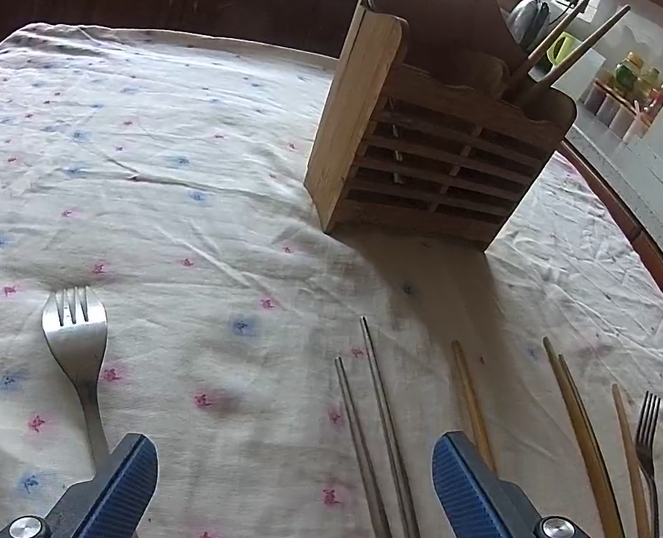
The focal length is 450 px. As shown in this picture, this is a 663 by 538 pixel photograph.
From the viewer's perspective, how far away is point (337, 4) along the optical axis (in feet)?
3.658

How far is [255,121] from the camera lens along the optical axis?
362 mm

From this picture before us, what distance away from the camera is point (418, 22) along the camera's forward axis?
257 millimetres

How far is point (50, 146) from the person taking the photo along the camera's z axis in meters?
0.257

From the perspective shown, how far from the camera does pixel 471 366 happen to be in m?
0.244

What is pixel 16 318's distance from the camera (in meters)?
0.164

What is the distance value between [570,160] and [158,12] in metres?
1.079

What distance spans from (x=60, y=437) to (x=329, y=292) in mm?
155

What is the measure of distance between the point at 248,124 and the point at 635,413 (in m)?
0.380

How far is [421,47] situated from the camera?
10.56 inches

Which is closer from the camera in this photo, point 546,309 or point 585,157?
point 546,309

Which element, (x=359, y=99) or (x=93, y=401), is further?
(x=359, y=99)

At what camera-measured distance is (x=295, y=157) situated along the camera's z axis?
1.128 ft

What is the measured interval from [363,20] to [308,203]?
12.7 cm

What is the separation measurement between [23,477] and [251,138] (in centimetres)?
28.5

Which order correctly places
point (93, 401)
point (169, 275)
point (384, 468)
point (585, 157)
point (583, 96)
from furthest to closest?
point (583, 96)
point (585, 157)
point (169, 275)
point (384, 468)
point (93, 401)

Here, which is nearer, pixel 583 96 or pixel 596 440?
pixel 596 440

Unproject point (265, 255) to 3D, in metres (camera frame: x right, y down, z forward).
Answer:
(-0.036, -0.008, 0.248)

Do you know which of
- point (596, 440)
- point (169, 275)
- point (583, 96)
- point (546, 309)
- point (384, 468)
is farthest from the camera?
point (583, 96)

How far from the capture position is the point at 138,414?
0.158m

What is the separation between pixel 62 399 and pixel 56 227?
105 mm

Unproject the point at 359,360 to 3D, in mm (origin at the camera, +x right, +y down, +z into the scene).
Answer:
(14, 44, 218)

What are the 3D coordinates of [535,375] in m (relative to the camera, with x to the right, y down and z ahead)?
(0.130, 0.064, 0.260)
